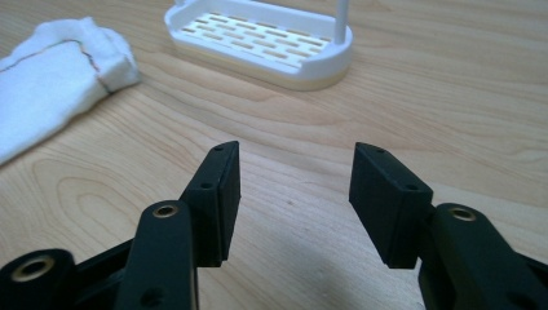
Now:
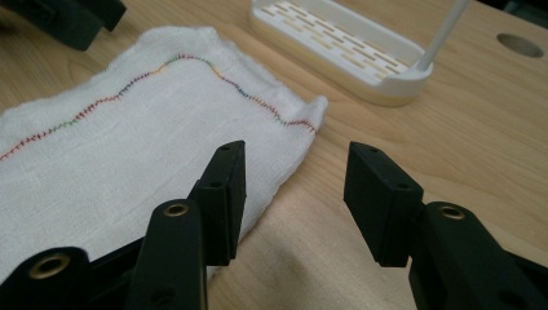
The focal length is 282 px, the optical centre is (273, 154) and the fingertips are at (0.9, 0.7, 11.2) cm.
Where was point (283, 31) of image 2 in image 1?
[203, 45]
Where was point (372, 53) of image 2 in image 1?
[296, 39]
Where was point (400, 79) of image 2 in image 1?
[319, 59]
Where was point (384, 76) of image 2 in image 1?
[304, 61]
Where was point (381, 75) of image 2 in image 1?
[304, 60]
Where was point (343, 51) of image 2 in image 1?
[264, 46]
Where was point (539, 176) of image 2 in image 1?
[487, 117]
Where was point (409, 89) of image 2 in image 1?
[334, 66]
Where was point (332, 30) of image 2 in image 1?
[254, 28]
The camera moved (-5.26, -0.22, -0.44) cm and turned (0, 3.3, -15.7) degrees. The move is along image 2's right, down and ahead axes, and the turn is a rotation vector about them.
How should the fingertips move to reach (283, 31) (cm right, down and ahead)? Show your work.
Match in image 1: (203, 45)
Lens distortion: small
Corrected for the turn = (203, 45) rotated by (0, -3.3, 15.7) degrees = (218, 26)
Shift in x = 218 − 283 = -65 px
Pixels from centre = 218 − 273 = -55 px
Depth = (focal length × move right − pixels from centre × move ahead) ÷ shift = (282 × (-5.26) − (-55) × (-0.44)) ÷ (-65) = (-1483.32 − 24.2) ÷ (-65) = -1507.52 ÷ (-65) = 23.2 cm
Right of the camera = (x − centre x) × depth ÷ focal length = (283 − 273) × 23.2 ÷ 282 = 0.8 cm
Down from the camera = (y − centre y) × depth ÷ focal length = (31 − 154) × 23.2 ÷ 282 = -10.1 cm
Offset = (right, down, depth) − fingertips = (0.8, -10.1, 23.2) − (0.9, 0.7, 11.2) = (-0.1, -10.8, 12.0) cm
Would closing now pinch that exact spot? no
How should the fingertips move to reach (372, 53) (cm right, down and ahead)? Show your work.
Match in image 1: (296, 39)
Lens distortion: small
Corrected for the turn = (296, 39) rotated by (0, -3.3, 15.7) degrees = (310, 48)
Shift in x = 310 − 372 = -62 px
Pixels from centre = 310 − 273 = 37 px
Depth = (focal length × move right − pixels from centre × move ahead) ÷ shift = (282 × (-5.26) − 37 × (-0.44)) ÷ (-62) = (-1483.32 − (-16.28)) ÷ (-62) = -1467.04 ÷ (-62) = 23.7 cm
Right of the camera = (x − centre x) × depth ÷ focal length = (372 − 273) × 23.7 ÷ 282 = 8.3 cm
Down from the camera = (y − centre y) × depth ÷ focal length = (53 − 154) × 23.7 ÷ 282 = -8.5 cm
Offset = (right, down, depth) − fingertips = (8.3, -8.5, 23.7) − (0.9, 0.7, 11.2) = (7.4, -9.2, 12.5) cm
Would closing now pinch that exact spot? no
